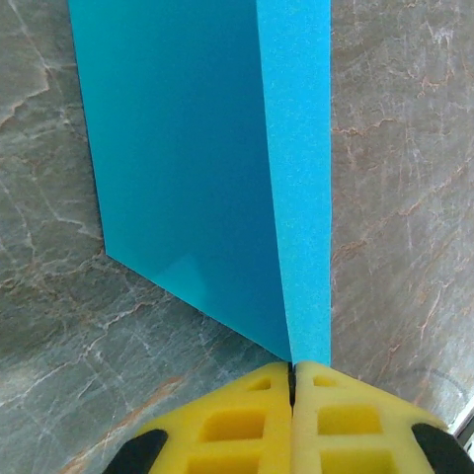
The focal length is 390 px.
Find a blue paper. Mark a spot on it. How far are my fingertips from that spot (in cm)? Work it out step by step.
Where the fingertips would meet: pixel (301, 381), depth ≈ 9.4 cm
Blue paper: pixel (212, 177), depth ≈ 7.8 cm
Forward = object depth − fingertip depth = 7.8 − 9.4 = -1.6 cm
Right of the fingertips ≈ -1.8 cm
Down from the fingertips ≈ -4.7 cm
Distance = √(forward² + right² + down²) = √((-1.6)² + (-1.8)² + (-4.7)²) = 5.3 cm
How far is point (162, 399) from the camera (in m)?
0.126
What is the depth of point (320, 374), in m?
0.082
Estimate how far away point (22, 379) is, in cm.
9.4
